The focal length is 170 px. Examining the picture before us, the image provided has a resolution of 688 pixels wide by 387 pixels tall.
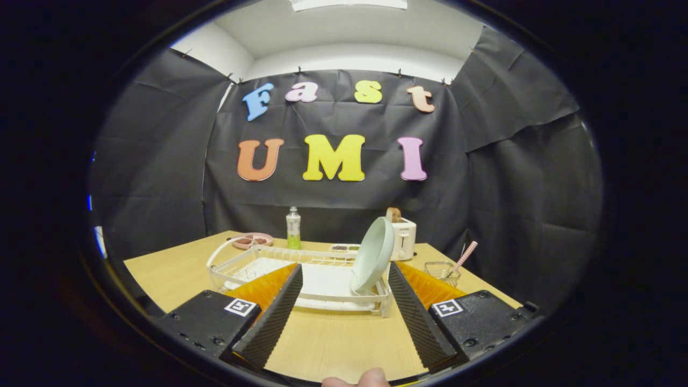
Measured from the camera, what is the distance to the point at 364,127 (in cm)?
95.5

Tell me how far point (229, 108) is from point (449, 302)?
1528 mm

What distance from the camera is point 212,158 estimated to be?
2.900 ft

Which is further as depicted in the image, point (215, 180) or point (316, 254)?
point (215, 180)

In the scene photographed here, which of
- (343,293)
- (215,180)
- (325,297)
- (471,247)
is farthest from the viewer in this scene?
(215,180)

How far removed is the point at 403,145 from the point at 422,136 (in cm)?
16.2

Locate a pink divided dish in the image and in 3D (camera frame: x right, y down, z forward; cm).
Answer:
(251, 240), at (-44.5, 22.3, 67.8)

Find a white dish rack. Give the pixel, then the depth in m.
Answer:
(252,267), 0.428 m

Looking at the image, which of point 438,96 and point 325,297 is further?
point 438,96

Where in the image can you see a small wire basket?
(442, 271)

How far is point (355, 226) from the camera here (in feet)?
3.06

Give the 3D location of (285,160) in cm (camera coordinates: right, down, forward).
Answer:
(-36.2, -24.5, 92.5)

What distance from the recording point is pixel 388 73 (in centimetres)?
98.6

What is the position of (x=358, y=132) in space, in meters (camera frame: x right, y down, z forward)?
(0.054, -0.440, 0.950)

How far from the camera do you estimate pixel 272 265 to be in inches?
18.44

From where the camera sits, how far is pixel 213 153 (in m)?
0.88

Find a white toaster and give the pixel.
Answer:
(403, 238)

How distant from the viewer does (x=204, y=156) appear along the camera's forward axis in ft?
2.82

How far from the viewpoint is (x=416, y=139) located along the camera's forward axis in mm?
963

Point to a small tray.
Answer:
(344,248)

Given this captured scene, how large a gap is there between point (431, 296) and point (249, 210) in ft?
3.43

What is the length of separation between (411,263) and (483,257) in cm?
57.2

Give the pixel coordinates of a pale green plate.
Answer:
(373, 256)
